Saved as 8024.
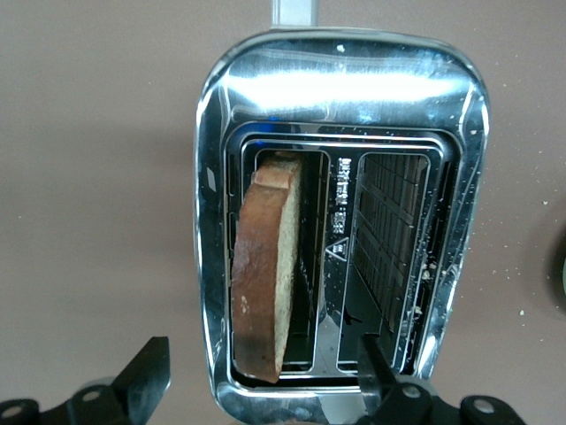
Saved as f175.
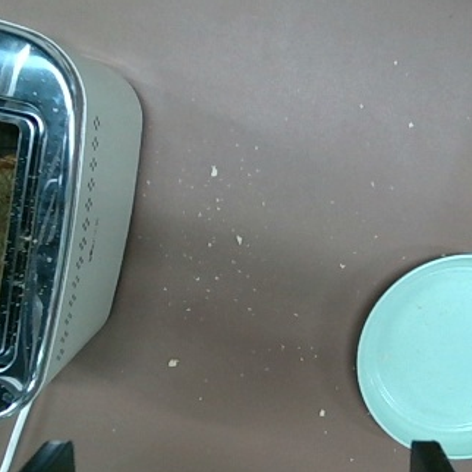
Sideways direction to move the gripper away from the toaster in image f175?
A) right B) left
A)

